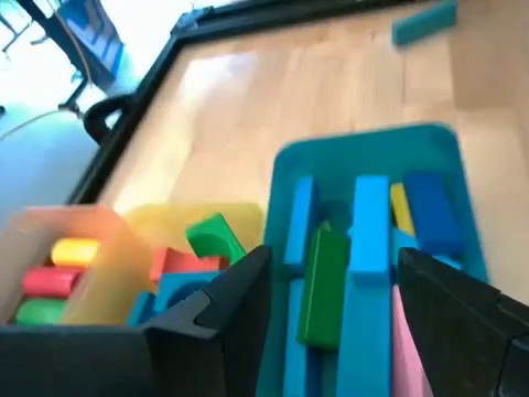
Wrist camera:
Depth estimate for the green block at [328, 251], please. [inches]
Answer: 9.5 inches
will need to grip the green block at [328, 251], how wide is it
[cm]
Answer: 2.5 centimetres
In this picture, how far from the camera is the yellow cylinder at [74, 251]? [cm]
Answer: 32.3 centimetres
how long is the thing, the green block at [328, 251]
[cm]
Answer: 7.7 centimetres
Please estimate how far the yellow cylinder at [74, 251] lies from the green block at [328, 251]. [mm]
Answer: 238 millimetres
